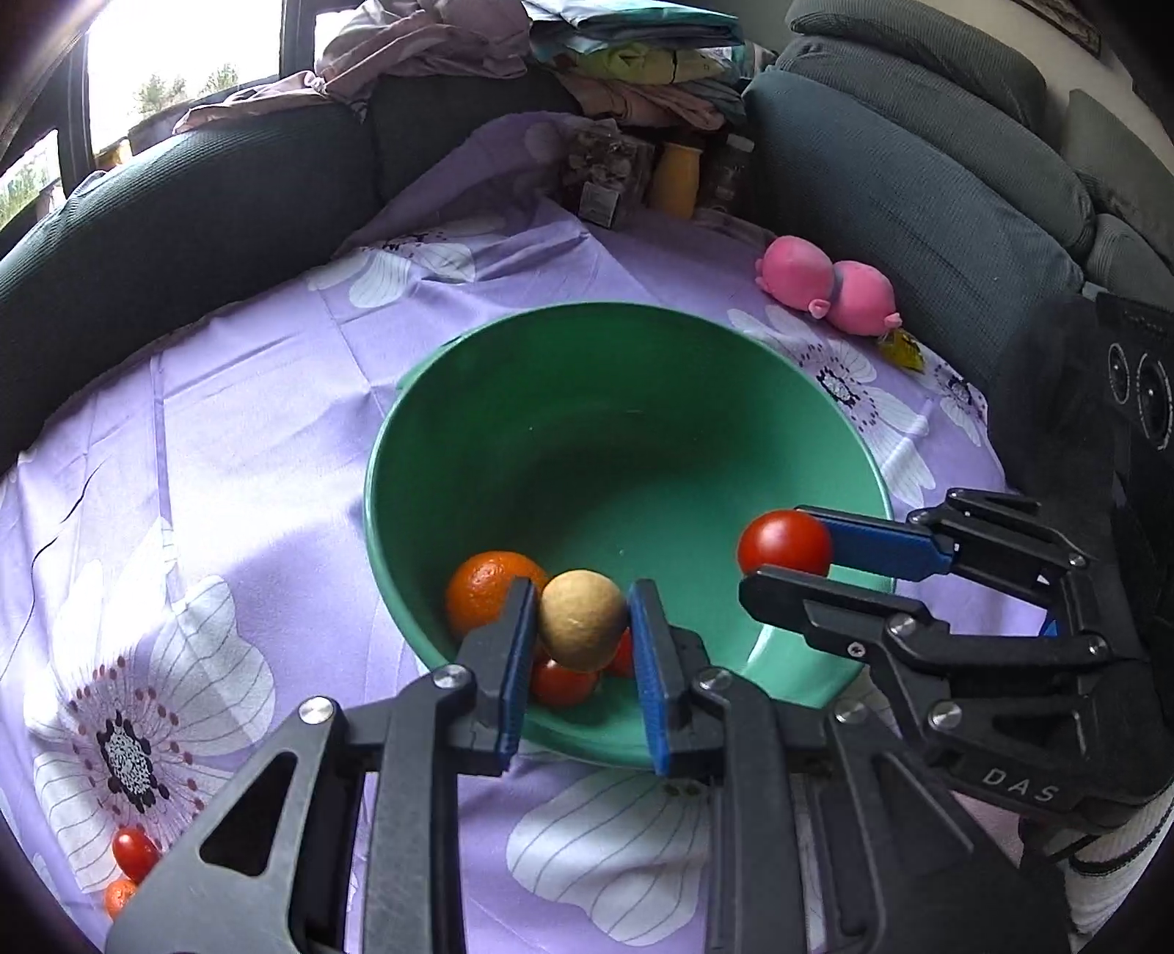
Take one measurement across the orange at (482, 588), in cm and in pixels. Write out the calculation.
True size ≈ 3.8 cm
Edges: (446, 609), (532, 560)
Size in pixels = √((532 - 446)² + (609 - 560)²) = 99 px
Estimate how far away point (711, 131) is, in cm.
49.0
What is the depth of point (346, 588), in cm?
15.9
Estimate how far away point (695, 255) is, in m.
0.477
